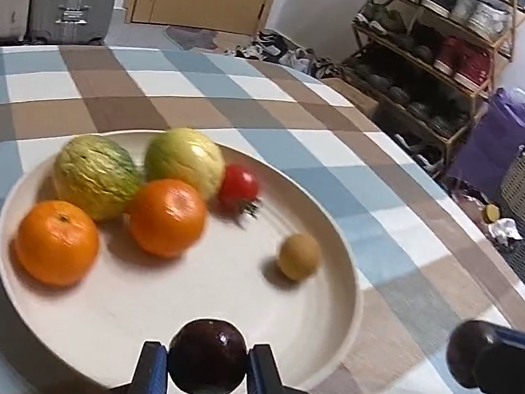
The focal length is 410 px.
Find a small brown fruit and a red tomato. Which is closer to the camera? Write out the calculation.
Small brown fruit: pixel (297, 256), depth ≈ 25.8 cm
Red tomato: pixel (239, 187), depth ≈ 28.8 cm
Compare the depths: 25.8 < 28.8
Answer: small brown fruit
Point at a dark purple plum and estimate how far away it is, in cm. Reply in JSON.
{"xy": [208, 366], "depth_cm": 11.9}
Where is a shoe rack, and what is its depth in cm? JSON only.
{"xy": [437, 32], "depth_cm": 146.7}
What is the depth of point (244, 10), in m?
2.641
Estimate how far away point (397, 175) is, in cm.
46.0
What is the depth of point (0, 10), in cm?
148.4
